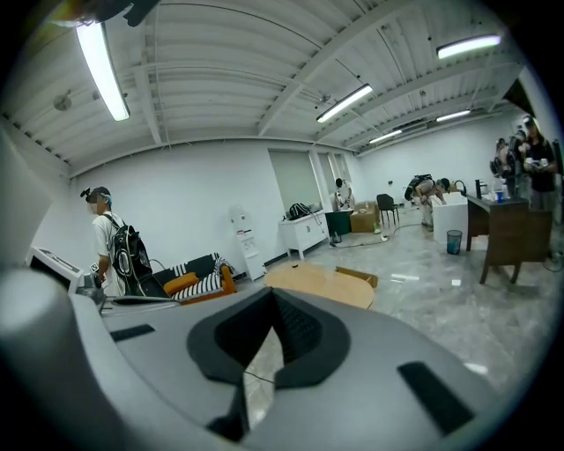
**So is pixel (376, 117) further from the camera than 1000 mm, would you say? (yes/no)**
Yes.

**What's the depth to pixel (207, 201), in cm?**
In camera coordinates, pixel (207, 201) has a depth of 212.9 cm.

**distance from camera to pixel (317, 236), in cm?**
The camera is separated from pixel (317, 236) by 276.8 cm.

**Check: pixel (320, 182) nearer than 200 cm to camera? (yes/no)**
No.

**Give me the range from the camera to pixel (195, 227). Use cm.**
Pixel (195, 227) lies at roughly 202.0 cm from the camera.

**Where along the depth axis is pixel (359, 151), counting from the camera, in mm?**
The camera is separated from pixel (359, 151) by 4709 mm.

